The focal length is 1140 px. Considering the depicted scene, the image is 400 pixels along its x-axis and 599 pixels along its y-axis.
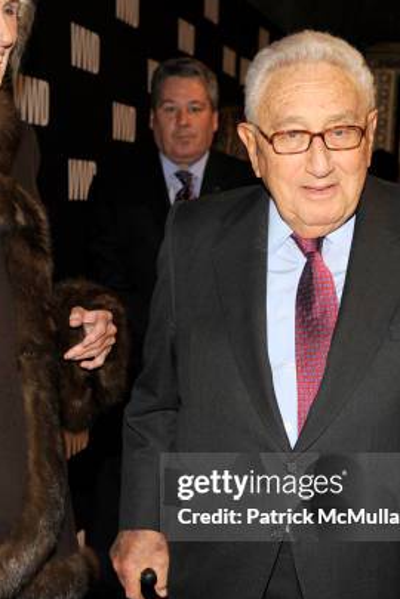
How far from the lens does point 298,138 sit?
177 cm

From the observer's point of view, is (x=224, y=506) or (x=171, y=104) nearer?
(x=224, y=506)

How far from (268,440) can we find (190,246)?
381 mm

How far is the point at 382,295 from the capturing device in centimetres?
176

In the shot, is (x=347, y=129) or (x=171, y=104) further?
(x=171, y=104)

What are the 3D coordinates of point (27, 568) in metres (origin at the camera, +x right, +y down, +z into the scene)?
(-0.28, 0.43, 1.80)

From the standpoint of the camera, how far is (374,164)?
15.9 feet

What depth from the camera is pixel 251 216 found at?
193 cm

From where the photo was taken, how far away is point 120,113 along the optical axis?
508cm

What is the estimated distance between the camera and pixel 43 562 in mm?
1858

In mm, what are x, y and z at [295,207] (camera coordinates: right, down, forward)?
(151, -145, 1792)

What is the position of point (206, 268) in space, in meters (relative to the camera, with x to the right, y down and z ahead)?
(0.01, -0.05, 1.91)

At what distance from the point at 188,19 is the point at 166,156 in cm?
361

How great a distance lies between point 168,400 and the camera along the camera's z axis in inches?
77.3

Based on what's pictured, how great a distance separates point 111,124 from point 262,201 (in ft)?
10.1

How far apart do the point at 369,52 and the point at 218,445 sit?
1092 cm

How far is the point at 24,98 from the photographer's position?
12.2 ft

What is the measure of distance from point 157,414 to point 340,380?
39 cm

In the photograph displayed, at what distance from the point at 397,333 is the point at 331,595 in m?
0.43

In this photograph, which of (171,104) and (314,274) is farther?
(171,104)

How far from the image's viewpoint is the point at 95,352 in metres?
2.05
